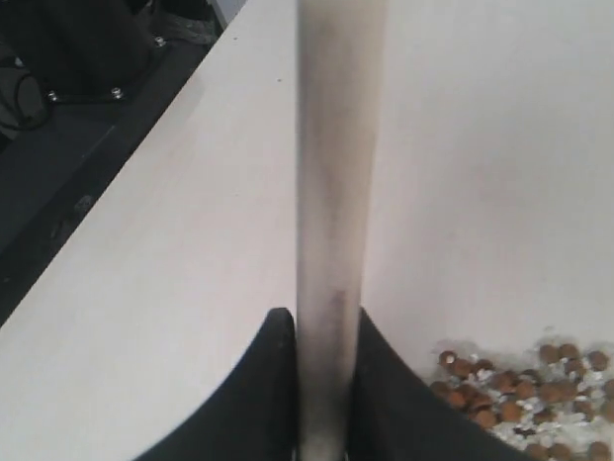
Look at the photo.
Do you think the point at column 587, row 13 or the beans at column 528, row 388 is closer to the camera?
the beans at column 528, row 388
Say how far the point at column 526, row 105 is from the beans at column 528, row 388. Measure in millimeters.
~183 mm
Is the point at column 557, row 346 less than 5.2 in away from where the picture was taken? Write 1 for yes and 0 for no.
0
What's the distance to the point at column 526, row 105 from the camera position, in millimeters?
That's 303 mm.
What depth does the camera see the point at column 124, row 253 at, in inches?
I'd estimate 12.3 in.
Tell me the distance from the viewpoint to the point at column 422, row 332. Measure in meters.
0.228 m.
